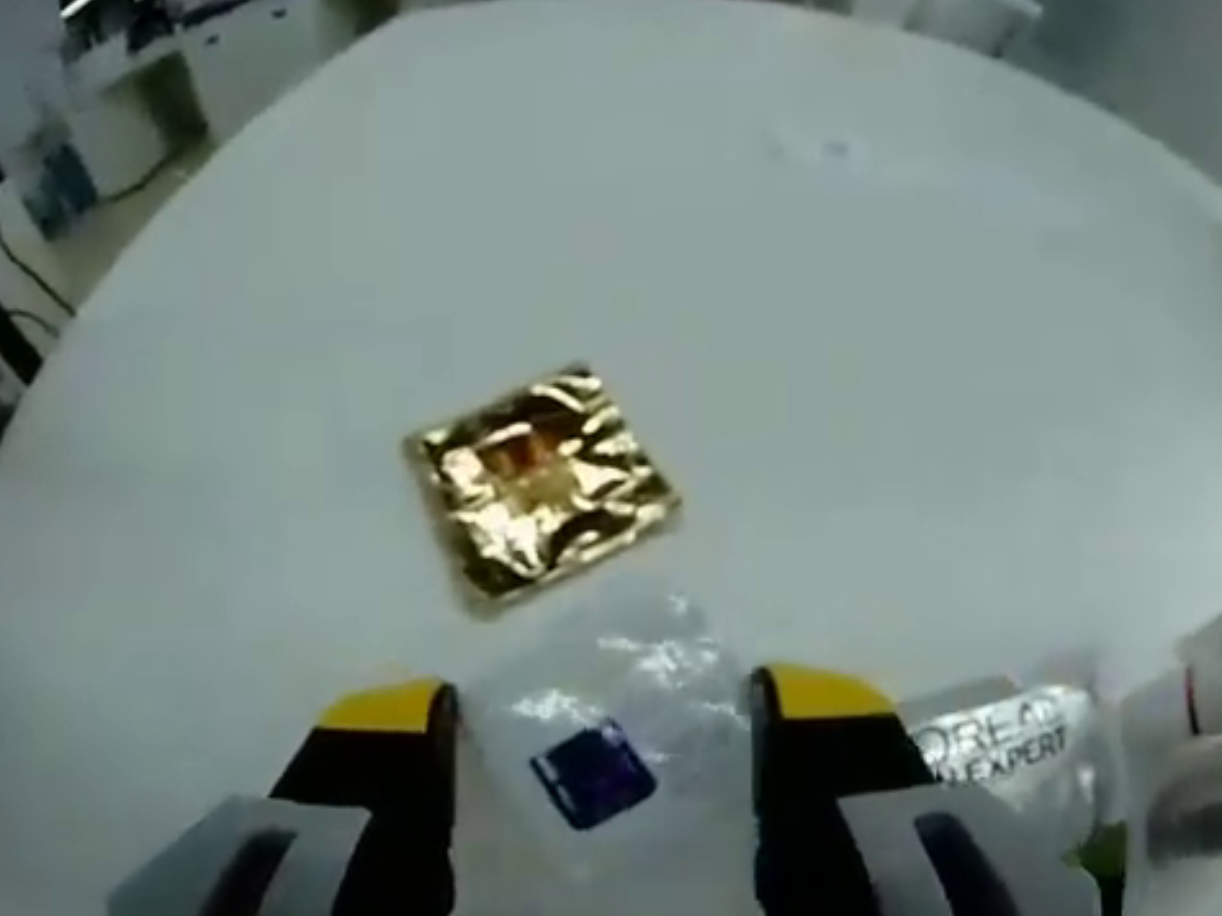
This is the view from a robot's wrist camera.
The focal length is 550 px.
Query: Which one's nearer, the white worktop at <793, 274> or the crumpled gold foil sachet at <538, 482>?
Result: The crumpled gold foil sachet is closest.
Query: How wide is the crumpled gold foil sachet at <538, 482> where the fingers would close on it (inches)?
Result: About 2.5 inches across.
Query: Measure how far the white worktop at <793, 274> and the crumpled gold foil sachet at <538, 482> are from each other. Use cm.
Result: ~13.6 centimeters
